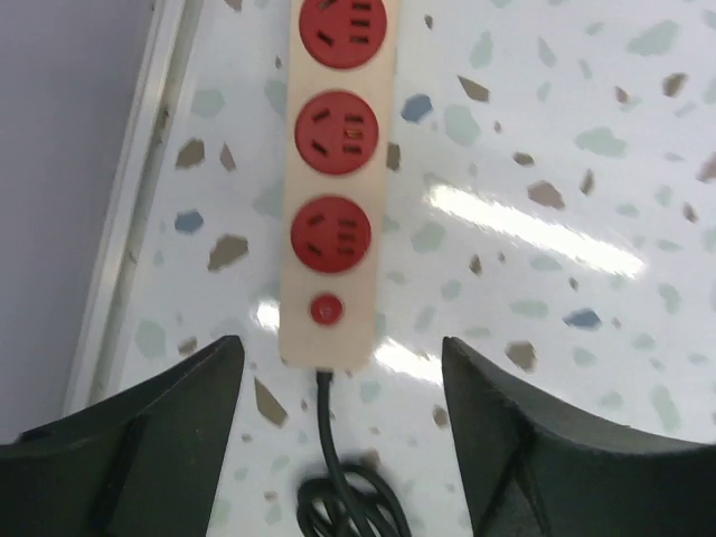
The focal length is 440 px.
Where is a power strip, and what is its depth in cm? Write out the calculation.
Location: (341, 44)
Opposite edges: (285, 180), (385, 186)
Size in pixels = √((385 - 285)² + (186 - 180)²) = 100 px
Actual size ≈ 4.5 cm
Distance = focal length · actual size / size in pixels = 440 · 4.5 / 100 = 19.8 cm
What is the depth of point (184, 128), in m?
0.22
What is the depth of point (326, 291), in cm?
20.7
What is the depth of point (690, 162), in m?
0.22
